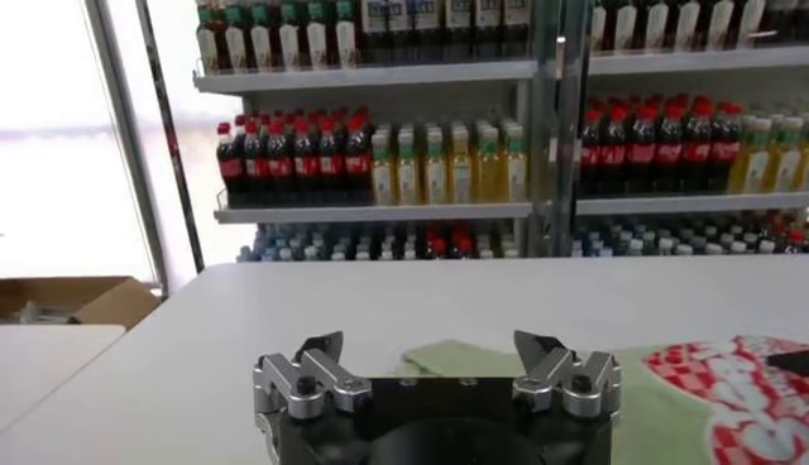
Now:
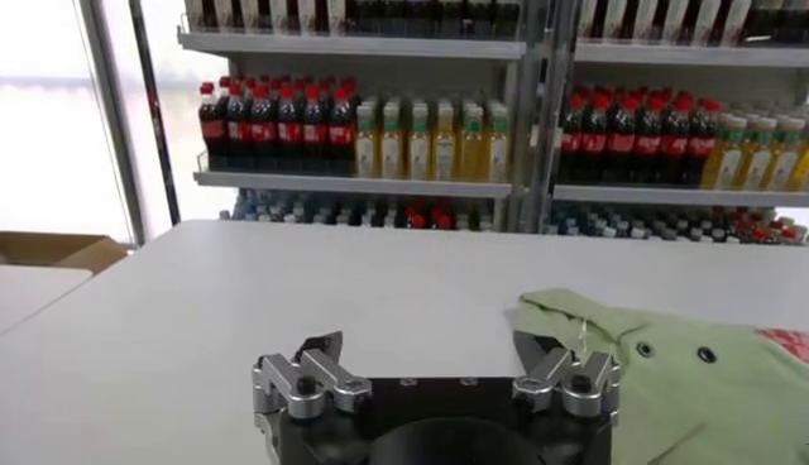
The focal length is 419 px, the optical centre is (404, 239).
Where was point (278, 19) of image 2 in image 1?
[290, 57]
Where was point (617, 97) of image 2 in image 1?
[633, 107]
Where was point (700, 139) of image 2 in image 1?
[724, 144]
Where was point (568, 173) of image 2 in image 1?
[589, 187]
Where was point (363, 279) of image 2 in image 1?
[396, 317]
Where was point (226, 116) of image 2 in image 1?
[243, 154]
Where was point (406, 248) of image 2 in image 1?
[436, 279]
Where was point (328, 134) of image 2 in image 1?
[344, 165]
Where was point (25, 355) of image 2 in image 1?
[63, 419]
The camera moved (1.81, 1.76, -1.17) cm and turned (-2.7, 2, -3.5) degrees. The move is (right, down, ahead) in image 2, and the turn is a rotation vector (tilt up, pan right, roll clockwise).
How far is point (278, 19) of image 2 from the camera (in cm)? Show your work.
Match in image 1: (290, 57)
Lens distortion: small
Without the rotation = (290, 57) rotated by (2.7, -2, 3.5) degrees = (284, 24)
Shift in x = 284 - 278 = 6 px, too small to triangulate
Estimated depth ≈ 105.7 cm
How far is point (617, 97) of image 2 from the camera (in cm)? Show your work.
Match in image 1: (633, 107)
Lens distortion: small
Without the rotation = (633, 107) rotated by (2.7, -2, 3.5) degrees = (626, 102)
Shift in x = 626 - 617 = 9 px, too small to triangulate
Estimated depth ≈ 114.7 cm
